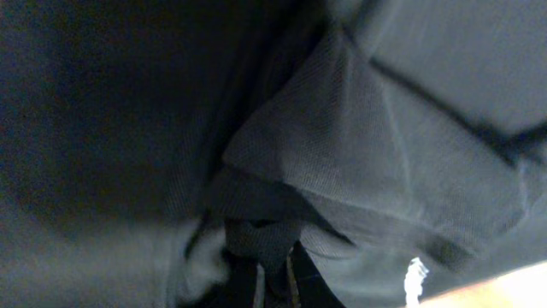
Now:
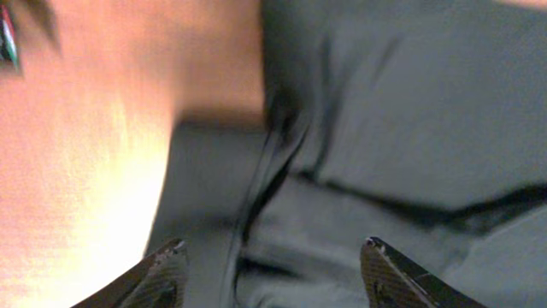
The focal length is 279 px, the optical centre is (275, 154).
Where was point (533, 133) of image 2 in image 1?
out of view
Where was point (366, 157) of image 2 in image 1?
[442, 15]
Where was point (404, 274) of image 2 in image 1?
on the gripper
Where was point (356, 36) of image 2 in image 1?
out of view
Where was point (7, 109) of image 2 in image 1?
out of view
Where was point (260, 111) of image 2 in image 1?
out of view
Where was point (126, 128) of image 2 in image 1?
out of view
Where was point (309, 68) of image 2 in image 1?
out of view
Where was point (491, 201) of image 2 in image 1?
out of view
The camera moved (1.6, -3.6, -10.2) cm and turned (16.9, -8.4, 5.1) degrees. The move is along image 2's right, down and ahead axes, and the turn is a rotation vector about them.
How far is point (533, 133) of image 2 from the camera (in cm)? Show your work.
Match in image 1: out of view, so can't triangulate
Depth ~ 26.7 cm
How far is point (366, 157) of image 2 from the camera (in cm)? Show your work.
Match in image 1: (442, 15)
Lens distortion: small
Corrected for the turn = (442, 15) rotated by (-16.9, 8.4, -5.1) degrees = (471, 83)
Disparity in x = 471 - 366 = 105 px
Pixels from centre = 471 - 275 = 196 px
Depth = (focal length * move right - pixels from centre * move ahead) / disparity = (279 * 1.6 - 196 * (-10.2)) / 105 = (446.4 - (-1999.2)) / 105 = 2445.6 / 105 = 23.3 cm
